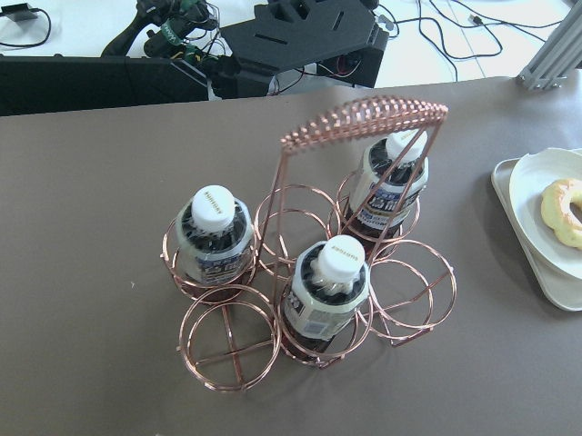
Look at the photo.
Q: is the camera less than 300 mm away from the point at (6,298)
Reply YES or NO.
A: NO
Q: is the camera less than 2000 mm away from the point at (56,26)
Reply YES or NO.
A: YES
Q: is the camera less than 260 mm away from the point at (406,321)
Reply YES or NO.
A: NO
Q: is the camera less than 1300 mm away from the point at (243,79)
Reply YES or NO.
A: YES
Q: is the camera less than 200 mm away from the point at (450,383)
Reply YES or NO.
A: NO
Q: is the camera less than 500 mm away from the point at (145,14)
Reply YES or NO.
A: NO
